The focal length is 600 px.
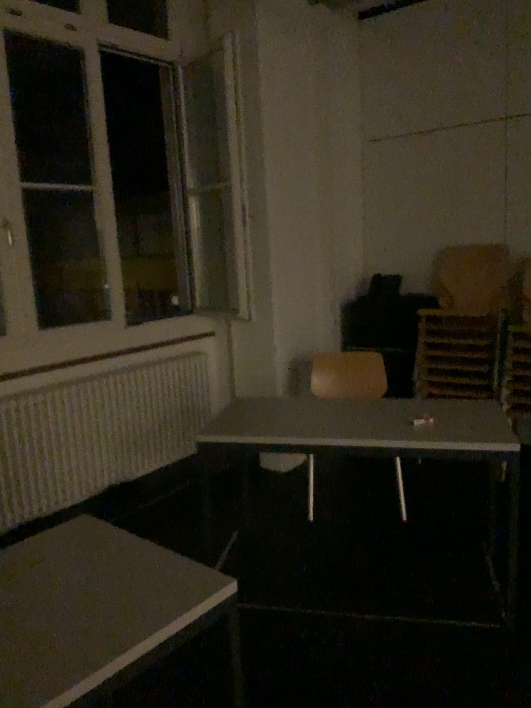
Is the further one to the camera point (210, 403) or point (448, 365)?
point (210, 403)

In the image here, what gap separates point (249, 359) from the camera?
12.5ft

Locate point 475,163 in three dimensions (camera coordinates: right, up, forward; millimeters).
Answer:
(1354, 1173, 3818)

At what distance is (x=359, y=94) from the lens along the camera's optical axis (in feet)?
13.9

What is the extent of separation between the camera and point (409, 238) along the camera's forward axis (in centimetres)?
418

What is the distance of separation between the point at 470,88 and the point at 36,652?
386 centimetres

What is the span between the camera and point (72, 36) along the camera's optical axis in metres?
3.08

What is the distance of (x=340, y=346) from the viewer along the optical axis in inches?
167

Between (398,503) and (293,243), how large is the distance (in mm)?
1748

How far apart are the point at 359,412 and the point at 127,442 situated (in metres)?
1.39

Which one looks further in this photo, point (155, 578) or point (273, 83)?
point (273, 83)

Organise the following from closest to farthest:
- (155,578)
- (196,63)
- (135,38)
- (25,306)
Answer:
(155,578), (25,306), (135,38), (196,63)

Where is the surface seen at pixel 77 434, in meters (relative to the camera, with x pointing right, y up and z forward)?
(-0.97, -0.45, 3.08)

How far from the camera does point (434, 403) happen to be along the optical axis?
8.98 ft

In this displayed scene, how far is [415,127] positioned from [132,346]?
2.38m

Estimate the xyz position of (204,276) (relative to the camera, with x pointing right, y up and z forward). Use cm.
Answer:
(-38, 44, 380)

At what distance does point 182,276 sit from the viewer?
388cm

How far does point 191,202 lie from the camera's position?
3.76 m

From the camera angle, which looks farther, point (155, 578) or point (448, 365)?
point (448, 365)

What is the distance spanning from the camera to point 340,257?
4297 mm

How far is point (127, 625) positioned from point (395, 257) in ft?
11.6

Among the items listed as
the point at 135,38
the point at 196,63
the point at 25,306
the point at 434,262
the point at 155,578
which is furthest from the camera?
the point at 434,262

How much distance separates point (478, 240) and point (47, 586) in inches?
134
